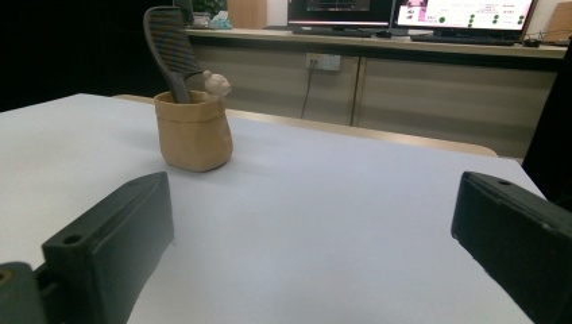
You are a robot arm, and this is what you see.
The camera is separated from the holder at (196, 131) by 0.311 m.
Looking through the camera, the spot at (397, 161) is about 0.364 m away.
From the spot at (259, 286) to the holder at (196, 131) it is 0.181 m.
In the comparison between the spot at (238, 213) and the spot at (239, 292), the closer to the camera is the spot at (239, 292).
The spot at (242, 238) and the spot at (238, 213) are 0.032 m apart.
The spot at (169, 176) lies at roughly 0.322 m from the camera.
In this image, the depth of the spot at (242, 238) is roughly 0.236 m.
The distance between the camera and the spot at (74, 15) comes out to 1.196 m.
